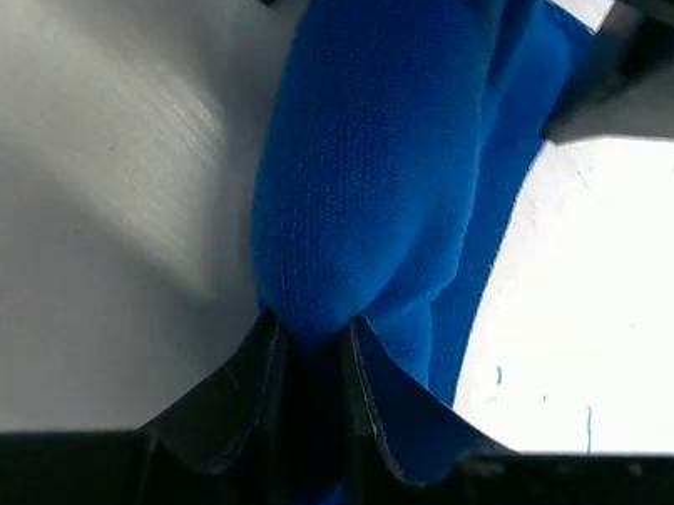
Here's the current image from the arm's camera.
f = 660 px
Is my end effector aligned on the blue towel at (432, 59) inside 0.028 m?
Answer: No.
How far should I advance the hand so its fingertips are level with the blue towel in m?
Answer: 0.025
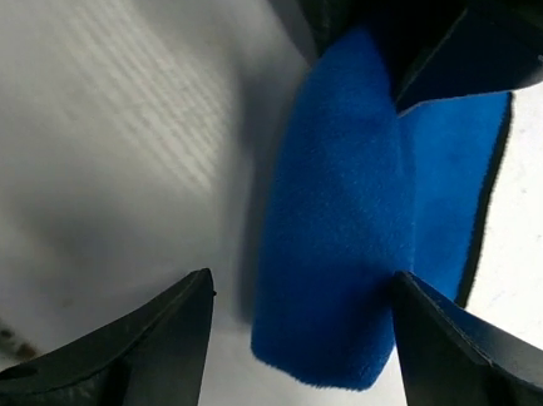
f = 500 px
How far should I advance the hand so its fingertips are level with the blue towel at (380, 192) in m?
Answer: 0.021
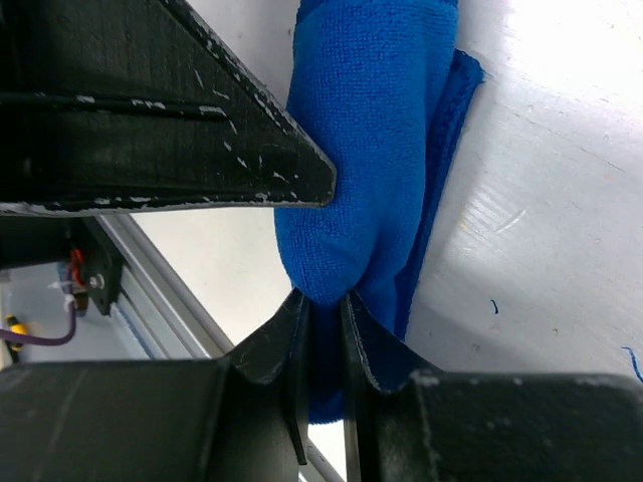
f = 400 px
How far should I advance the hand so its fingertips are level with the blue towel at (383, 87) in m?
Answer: 0.026
